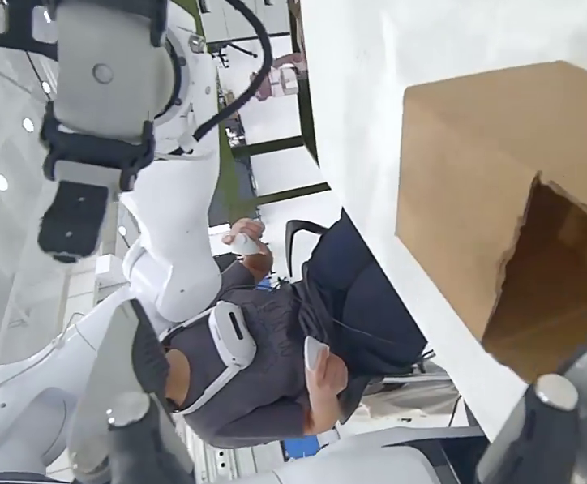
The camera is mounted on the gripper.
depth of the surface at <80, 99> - 198 mm.
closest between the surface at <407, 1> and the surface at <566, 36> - The surface at <566, 36>.
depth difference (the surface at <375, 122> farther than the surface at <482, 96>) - 263 mm.
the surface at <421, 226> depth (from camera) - 164 mm.
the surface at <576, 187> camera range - 91 mm.
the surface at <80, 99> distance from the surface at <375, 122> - 279 mm.
